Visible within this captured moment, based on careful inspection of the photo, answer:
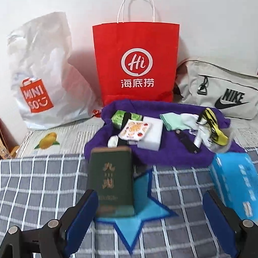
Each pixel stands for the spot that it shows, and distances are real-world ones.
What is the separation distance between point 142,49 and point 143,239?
43.5 cm

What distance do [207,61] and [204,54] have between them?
0.410 ft

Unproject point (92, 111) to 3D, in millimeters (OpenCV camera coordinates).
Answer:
(-115, -55, 486)

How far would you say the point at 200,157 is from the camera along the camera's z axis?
0.300 m

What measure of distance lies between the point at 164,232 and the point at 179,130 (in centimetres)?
26.5

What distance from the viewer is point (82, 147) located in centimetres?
39.0

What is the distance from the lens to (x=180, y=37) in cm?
47.1

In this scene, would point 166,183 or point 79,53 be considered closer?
point 166,183

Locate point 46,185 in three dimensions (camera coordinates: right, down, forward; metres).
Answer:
(-0.188, 0.118, 0.298)

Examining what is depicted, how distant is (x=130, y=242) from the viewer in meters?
0.210

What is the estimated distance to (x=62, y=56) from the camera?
326mm

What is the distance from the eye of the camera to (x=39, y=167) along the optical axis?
32.5 centimetres

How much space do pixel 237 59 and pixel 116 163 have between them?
0.654m

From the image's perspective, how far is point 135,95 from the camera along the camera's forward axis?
0.476 m

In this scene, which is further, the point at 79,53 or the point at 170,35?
the point at 79,53

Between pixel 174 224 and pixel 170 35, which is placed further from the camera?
pixel 170 35

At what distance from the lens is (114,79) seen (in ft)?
1.465

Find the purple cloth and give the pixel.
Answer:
[173, 151]
